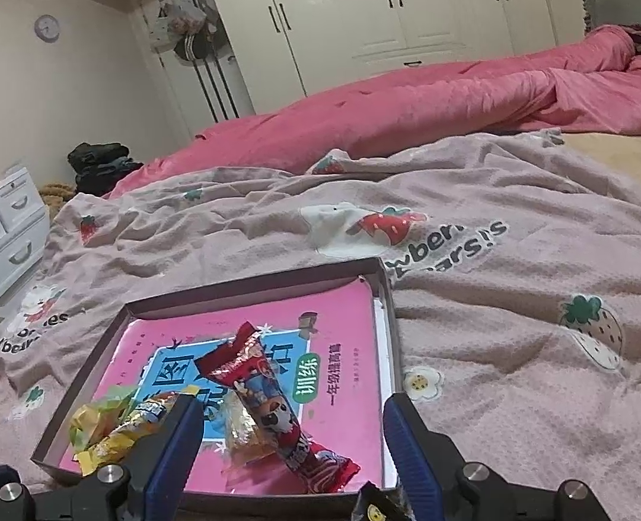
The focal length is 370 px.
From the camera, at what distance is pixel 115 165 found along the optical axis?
194.5 centimetres

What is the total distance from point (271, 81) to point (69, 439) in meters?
2.64

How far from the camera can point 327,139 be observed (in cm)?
70.2

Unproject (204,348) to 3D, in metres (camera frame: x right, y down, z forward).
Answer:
(-0.112, 0.084, 0.334)

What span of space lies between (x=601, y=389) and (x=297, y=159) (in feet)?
2.09

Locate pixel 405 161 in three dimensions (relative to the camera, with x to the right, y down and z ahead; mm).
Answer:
(131, -155, 542)

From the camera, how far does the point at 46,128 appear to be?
170.3 centimetres

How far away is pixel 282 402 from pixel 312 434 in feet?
0.21

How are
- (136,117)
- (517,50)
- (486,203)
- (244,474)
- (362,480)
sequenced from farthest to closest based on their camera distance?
1. (136,117)
2. (517,50)
3. (486,203)
4. (244,474)
5. (362,480)

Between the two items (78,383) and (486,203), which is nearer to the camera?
(78,383)

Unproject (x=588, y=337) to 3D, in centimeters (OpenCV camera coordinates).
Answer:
(20.3, 4.9, 21.5)

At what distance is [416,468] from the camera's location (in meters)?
0.08

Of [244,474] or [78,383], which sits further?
[78,383]

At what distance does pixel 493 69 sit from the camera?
1079mm

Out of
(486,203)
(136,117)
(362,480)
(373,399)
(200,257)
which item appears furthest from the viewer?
(136,117)

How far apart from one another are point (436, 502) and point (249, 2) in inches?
111.57

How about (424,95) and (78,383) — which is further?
(424,95)

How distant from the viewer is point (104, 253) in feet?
2.01

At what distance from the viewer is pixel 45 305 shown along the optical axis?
0.52 meters

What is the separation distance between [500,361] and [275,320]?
0.683 ft

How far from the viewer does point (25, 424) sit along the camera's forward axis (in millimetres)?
279

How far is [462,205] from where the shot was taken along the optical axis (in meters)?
0.42

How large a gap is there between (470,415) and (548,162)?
388 millimetres
